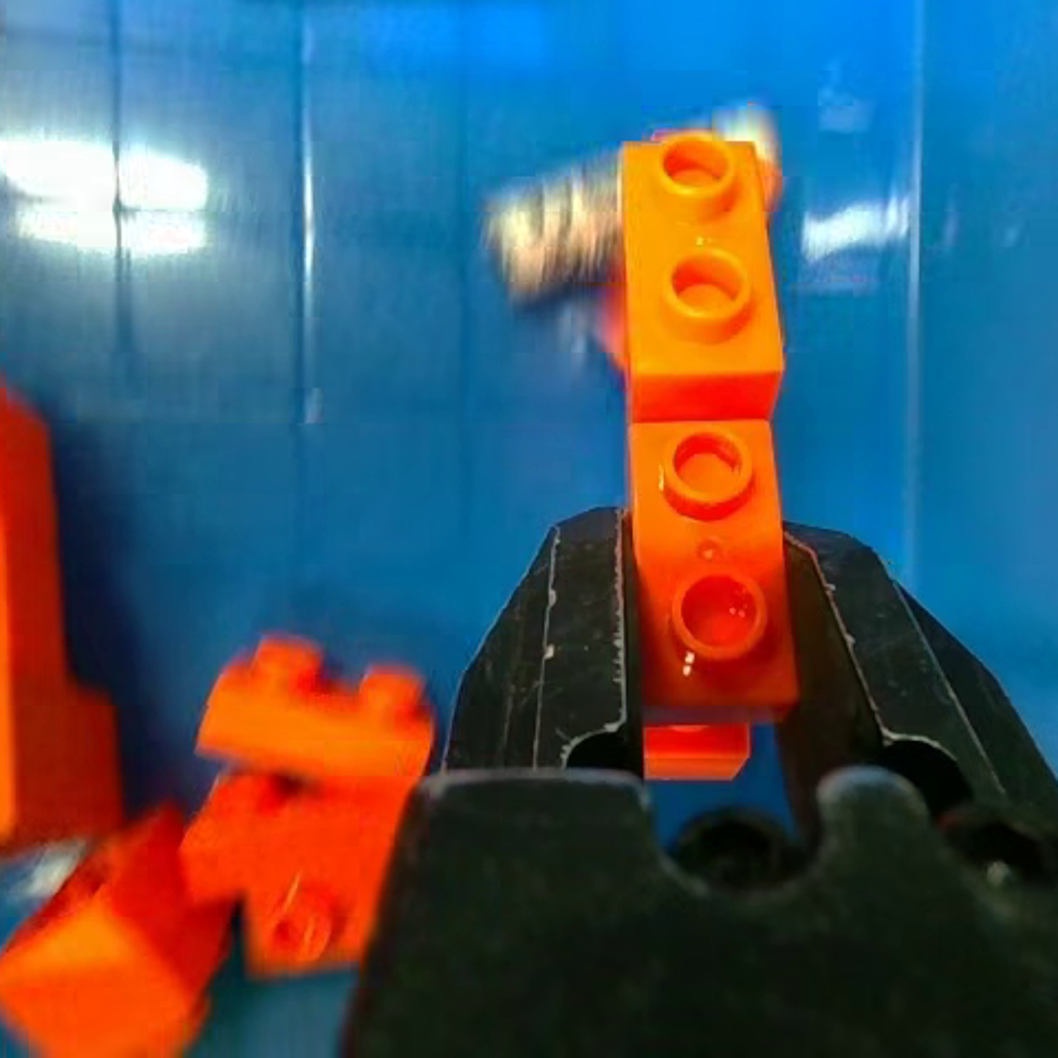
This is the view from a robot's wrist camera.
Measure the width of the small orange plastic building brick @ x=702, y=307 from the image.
0.017 m.
